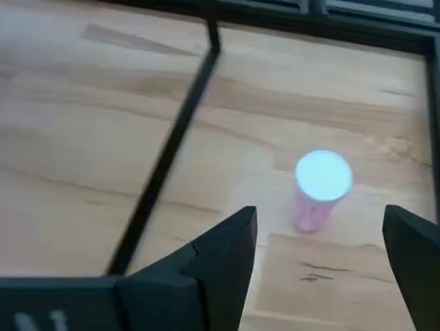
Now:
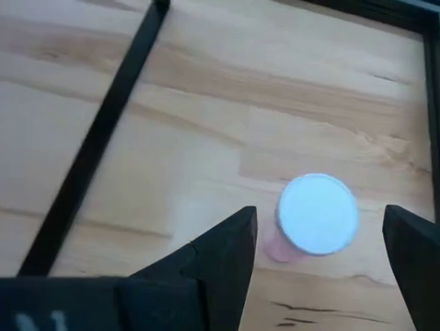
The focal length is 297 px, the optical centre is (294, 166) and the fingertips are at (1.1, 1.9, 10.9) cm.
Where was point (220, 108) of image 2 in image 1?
[259, 121]
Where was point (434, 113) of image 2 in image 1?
[433, 118]
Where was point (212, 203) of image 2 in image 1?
[252, 189]
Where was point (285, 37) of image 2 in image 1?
[310, 66]
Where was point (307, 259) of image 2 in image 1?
[328, 230]
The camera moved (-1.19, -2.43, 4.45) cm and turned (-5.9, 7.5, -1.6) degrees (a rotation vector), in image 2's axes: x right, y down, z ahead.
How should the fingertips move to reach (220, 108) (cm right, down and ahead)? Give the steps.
Match in image 1: (259, 121)
Lens distortion: small
Without the rotation = (259, 121) rotated by (5.9, -7.5, 1.6) degrees = (219, 86)
Parallax in y = 86 - 108 = -22 px
Pixels from centre = 86 - 166 = -80 px
Depth = (focal length * move down - pixels from centre * move ahead) / parallax = (297 * (-2.43) - (-80) * 4.45) / (-22) = (-721.71 - (-356)) / (-22) = -365.71 / (-22) = 16.6 cm
Right of the camera = (x - centre x) * depth / focal length = (220 - 294) * 16.6 / 297 = -4.1 cm
Down from the camera = (y - centre y) * depth / focal length = (108 - 166) * 16.6 / 297 = -3.2 cm
From the fingertips = (right, down, depth) - fingertips = (-4.1, -3.2, 16.6) - (1.1, 1.9, 10.9) = (-5.2, -5.1, 5.7) cm
If I closed now, would that point be between the fingertips? no
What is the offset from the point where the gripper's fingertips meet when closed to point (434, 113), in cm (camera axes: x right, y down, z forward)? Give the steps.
Match in image 1: (433, 118)
Lens distortion: small
Without the rotation = (433, 118) rotated by (5.9, -7.5, 1.6) degrees = (392, 93)
Parallax in x = 392 - 434 = -42 px
Pixels from centre = 392 - 294 = 98 px
Depth = (focal length * move right - pixels from centre * move ahead) / parallax = (297 * (-1.19) - 98 * 4.45) / (-42) = (-353.43 - 436.1) / (-42) = -789.53 / (-42) = 18.8 cm
Right of the camera = (x - centre x) * depth / focal length = (434 - 294) * 18.8 / 297 = 8.9 cm
Down from the camera = (y - centre y) * depth / focal length = (113 - 166) * 18.8 / 297 = -3.4 cm
From the fingertips = (right, down, depth) - fingertips = (8.9, -3.4, 18.8) - (1.1, 1.9, 10.9) = (7.8, -5.3, 7.9) cm
If I closed now, would that point be between the fingertips? no
